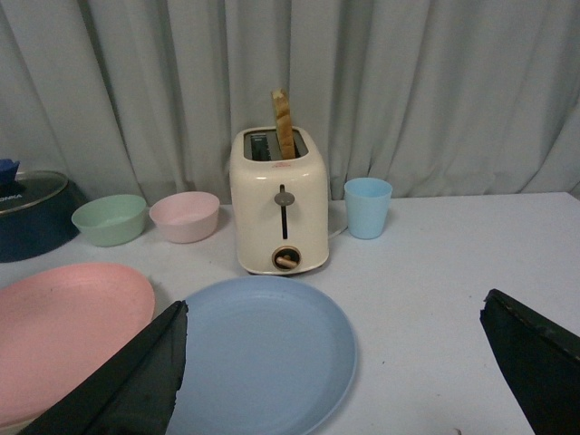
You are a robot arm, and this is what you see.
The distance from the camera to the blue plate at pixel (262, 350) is 0.401 m.
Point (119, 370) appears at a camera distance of 0.071 m.
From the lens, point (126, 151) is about 0.629 m away.
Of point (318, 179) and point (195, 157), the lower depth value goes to point (318, 179).
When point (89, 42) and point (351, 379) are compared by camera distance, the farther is point (89, 42).
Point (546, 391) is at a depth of 0.078 m.
